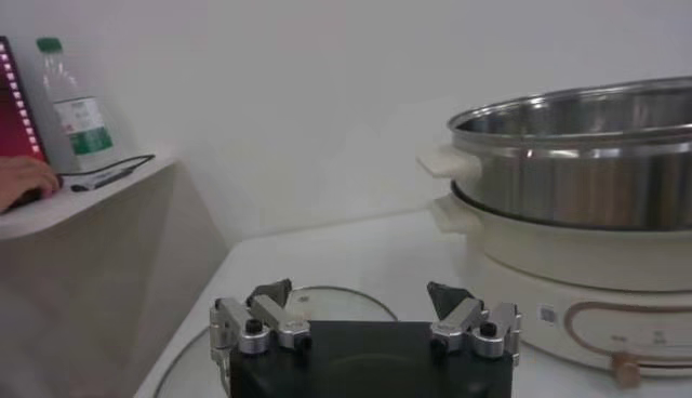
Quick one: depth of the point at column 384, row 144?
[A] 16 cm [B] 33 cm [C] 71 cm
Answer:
C
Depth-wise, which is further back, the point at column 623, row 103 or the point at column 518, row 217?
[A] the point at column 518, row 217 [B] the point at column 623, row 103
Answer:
B
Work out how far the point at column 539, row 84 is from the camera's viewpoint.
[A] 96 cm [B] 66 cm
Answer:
B
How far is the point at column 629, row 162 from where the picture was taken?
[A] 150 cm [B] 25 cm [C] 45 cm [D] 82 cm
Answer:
B
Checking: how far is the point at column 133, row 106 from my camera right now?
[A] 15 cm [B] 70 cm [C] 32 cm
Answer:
B
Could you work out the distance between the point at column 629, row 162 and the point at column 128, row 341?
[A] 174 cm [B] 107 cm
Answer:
B
